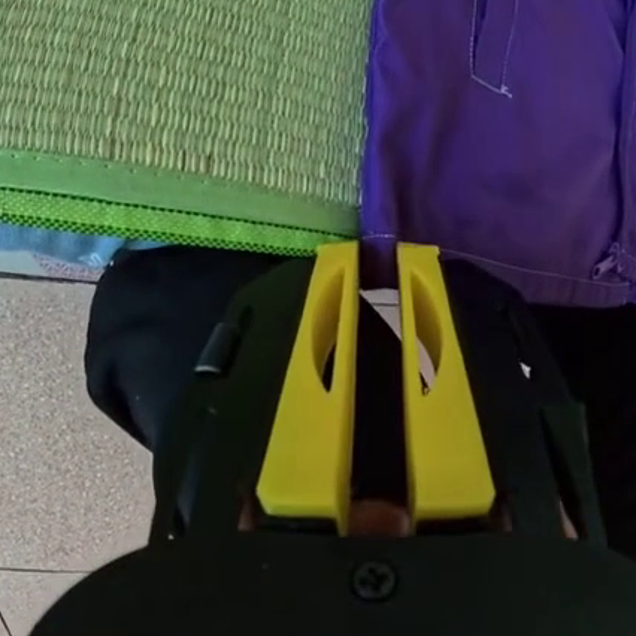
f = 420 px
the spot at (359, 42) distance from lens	20 centimetres
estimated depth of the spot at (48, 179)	15 centimetres
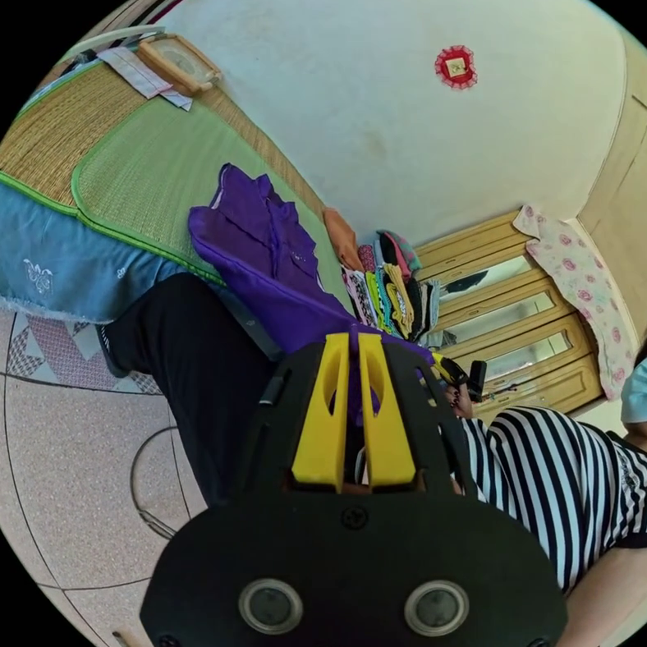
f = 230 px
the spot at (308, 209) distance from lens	135 centimetres
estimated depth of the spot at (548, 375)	135 centimetres
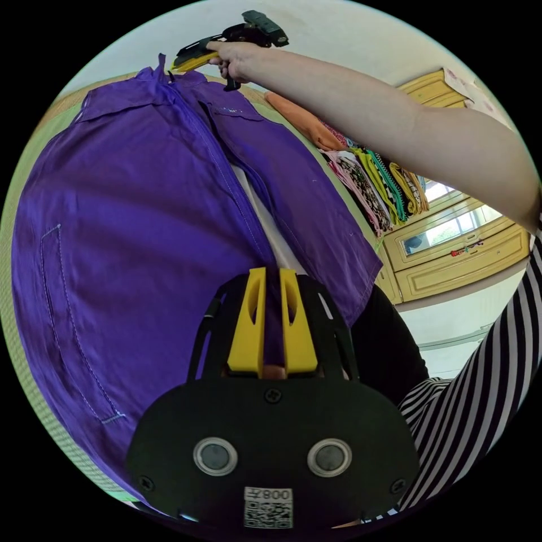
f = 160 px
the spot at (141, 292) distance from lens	12 centimetres
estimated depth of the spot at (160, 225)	14 centimetres
